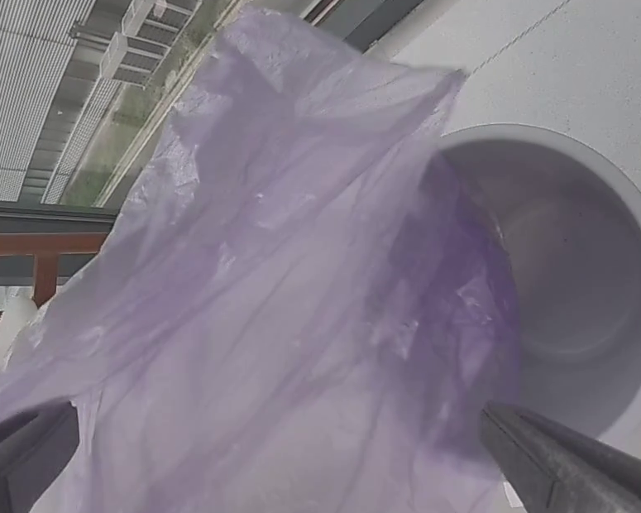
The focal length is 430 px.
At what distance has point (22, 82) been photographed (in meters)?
0.515

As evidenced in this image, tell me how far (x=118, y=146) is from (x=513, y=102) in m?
0.668

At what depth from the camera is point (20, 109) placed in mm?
565

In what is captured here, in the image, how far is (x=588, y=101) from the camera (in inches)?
16.01

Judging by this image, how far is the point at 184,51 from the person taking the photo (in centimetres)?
58.0

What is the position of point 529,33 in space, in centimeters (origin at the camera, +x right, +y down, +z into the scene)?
(25.3, -25.4, 44.1)

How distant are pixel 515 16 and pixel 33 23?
0.617 metres

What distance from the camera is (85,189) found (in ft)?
2.721

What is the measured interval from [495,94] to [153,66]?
49.1cm

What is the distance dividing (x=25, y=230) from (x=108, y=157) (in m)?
0.284

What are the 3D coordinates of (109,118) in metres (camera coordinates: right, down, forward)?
(-0.363, -0.233, 0.661)

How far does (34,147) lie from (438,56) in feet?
2.279

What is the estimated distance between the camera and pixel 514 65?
45.8cm

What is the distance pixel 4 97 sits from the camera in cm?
52.8

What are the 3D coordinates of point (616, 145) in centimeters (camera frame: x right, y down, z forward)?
(31.1, -10.7, 39.2)

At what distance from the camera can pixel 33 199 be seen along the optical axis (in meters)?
0.808

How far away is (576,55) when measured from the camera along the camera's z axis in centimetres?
40.8
